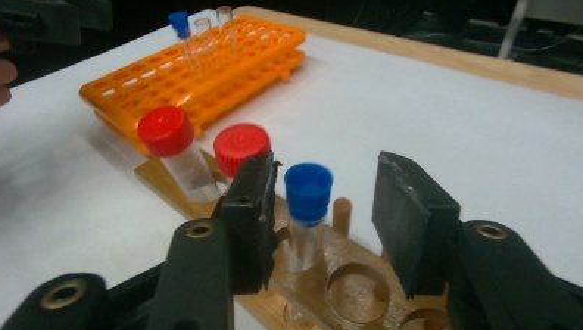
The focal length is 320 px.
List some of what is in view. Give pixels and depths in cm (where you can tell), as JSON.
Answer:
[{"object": "wooden rack", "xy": [364, 295], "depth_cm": 12.2}, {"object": "blue-capped clear tube", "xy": [308, 209]}]

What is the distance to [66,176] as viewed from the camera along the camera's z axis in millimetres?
310

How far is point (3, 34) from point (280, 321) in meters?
0.255

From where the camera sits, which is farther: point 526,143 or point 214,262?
point 526,143

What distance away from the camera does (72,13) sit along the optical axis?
0.207m

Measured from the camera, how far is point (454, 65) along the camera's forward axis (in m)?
0.429

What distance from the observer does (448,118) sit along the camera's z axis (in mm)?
321

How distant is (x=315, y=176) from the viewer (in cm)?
9.5

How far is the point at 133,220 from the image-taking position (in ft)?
0.865

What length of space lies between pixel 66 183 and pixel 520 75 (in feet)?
1.739

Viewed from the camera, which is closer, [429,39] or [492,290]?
[492,290]

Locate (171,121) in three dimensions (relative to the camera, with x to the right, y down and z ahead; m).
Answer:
(-0.048, -0.017, 0.127)

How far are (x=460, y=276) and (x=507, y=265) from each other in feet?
0.044

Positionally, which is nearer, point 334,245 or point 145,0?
point 334,245

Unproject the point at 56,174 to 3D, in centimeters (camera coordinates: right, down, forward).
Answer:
(-23.1, 0.9, 31.3)

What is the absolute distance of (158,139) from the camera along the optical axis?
0.124 meters

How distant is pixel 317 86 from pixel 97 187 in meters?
0.258

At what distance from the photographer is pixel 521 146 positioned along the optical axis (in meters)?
0.284
